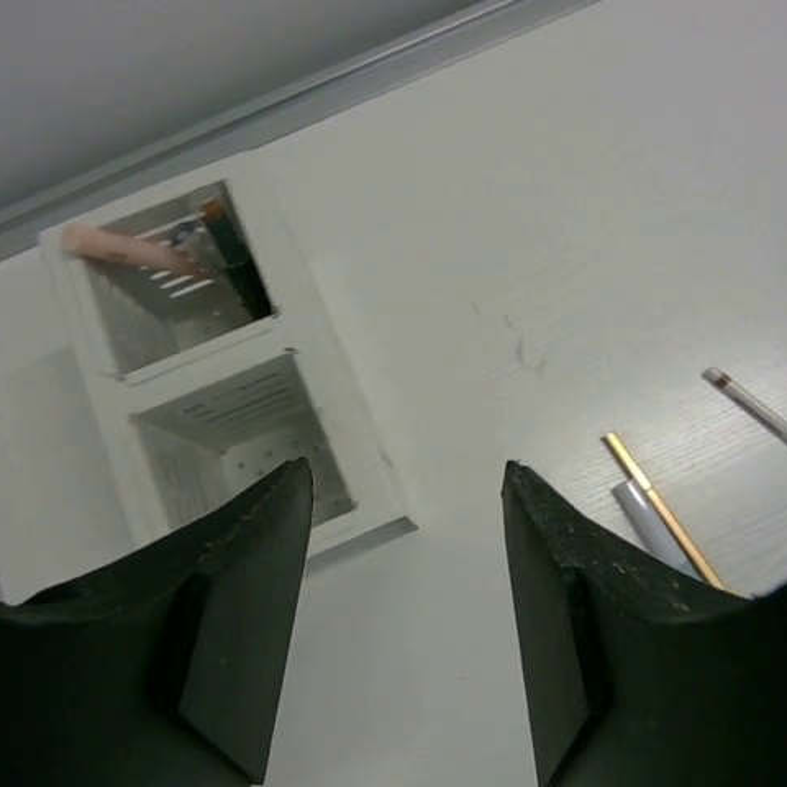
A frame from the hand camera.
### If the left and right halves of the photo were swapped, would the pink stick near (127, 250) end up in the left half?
no

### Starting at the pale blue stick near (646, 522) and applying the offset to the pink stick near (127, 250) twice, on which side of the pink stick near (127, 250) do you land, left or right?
left

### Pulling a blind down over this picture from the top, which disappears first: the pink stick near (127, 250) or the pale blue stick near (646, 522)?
the pink stick

